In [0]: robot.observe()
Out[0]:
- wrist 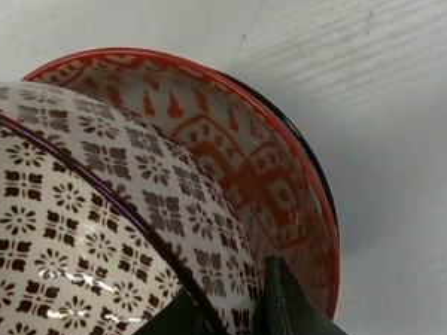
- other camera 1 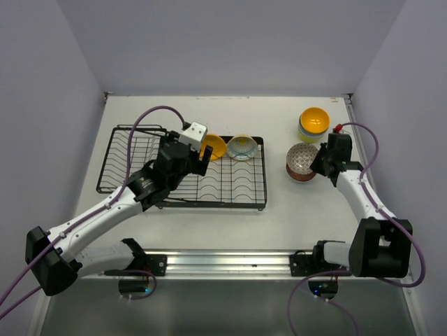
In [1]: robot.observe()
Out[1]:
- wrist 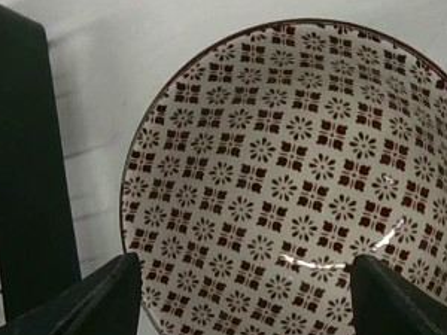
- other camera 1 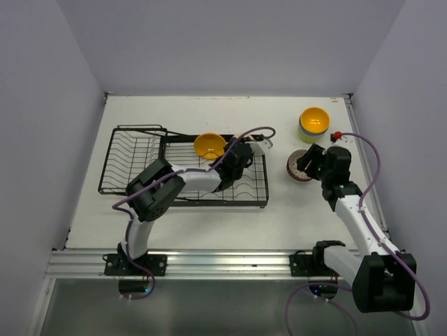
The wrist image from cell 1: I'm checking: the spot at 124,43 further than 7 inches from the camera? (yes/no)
Yes
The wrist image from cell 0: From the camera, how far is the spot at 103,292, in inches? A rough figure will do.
About 7 inches
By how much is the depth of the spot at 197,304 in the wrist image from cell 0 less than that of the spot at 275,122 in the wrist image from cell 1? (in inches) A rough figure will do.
4 inches
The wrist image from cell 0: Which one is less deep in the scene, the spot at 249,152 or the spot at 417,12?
The spot at 249,152
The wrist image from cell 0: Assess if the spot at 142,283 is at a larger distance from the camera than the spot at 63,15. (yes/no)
No
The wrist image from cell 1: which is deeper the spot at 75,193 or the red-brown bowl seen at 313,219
The spot at 75,193
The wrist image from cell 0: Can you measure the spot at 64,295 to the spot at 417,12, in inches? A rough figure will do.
About 6 inches
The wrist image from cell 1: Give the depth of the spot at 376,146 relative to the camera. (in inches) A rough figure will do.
About 8 inches
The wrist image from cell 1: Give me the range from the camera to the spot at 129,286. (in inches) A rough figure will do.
About 5 inches
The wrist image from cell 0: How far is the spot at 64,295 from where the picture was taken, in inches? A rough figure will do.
About 7 inches
